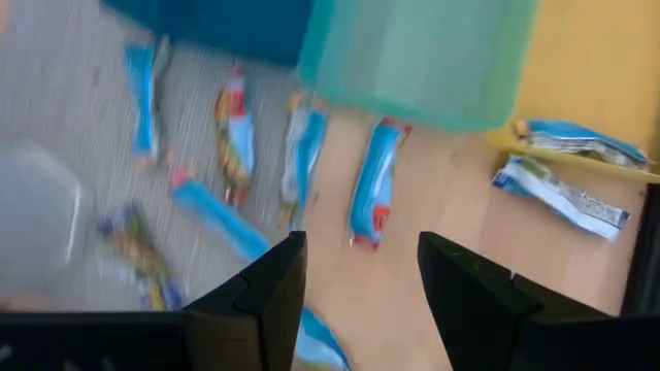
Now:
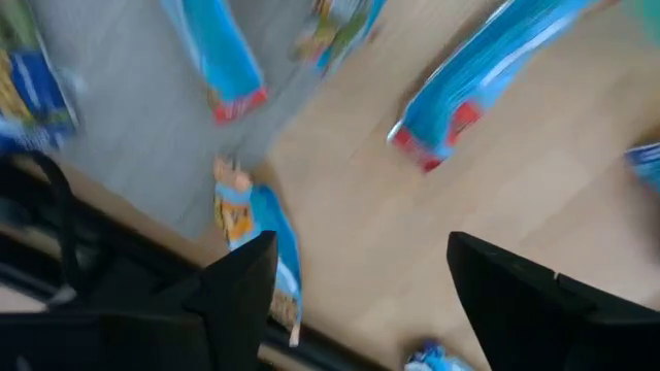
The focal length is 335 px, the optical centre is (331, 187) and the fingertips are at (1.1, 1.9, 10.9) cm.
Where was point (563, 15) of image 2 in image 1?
[389, 150]
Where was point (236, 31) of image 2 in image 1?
[253, 228]
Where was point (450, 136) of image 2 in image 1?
[375, 226]
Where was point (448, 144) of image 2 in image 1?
[376, 230]
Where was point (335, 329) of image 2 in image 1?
out of view
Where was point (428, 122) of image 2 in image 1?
[361, 224]
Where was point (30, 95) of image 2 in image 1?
[167, 300]
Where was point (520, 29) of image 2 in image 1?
[375, 164]
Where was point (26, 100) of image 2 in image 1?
[166, 301]
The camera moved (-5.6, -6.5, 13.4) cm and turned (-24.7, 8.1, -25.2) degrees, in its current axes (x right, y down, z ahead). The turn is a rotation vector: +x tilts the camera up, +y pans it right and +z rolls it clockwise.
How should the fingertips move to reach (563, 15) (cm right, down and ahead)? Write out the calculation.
In image 1: (389, 150)
Lens distortion: small
Without the rotation = (389, 150) rotated by (24.7, -8.1, 25.2) degrees = (392, 16)
Parallax in x = 392 − 563 = -171 px
Pixels from centre = 392 − 331 = 61 px
Depth = (focal length × move right − pixels from centre × move ahead) ÷ parallax = (335 × (-5.6) − 61 × 13.4) ÷ (-171) = (-1876 − 817.4) ÷ (-171) = -2693.4 ÷ (-171) = 15.8 cm
Right of the camera ≈ 11.1 cm
Down from the camera ≈ -8.2 cm
Offset = (right, down, depth) − fingertips = (11.1, -8.2, 15.8) − (1.1, 1.9, 10.9) = (10.0, -10.1, 4.9) cm
If I closed now, would that point be between the fingertips? no
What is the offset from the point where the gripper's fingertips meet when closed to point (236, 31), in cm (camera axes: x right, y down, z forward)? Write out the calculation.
In image 1: (253, 228)
Lens distortion: small, but the point shifts too little to triangulate reliably
Estimated depth ≈ 15.4 cm
Right of the camera = (x − centre x) × depth ÷ focal length = (236 − 331) × 15.4 ÷ 335 = -4.4 cm
Down from the camera = (y − centre y) × depth ÷ focal length = (31 − 187) × 15.4 ÷ 335 = -7.2 cm
Offset = (right, down, depth) − fingertips = (-4.4, -7.2, 15.4) − (1.1, 1.9, 10.9) = (-5.5, -9.1, 4.5) cm
If I closed now, would that point be between the fingertips? no
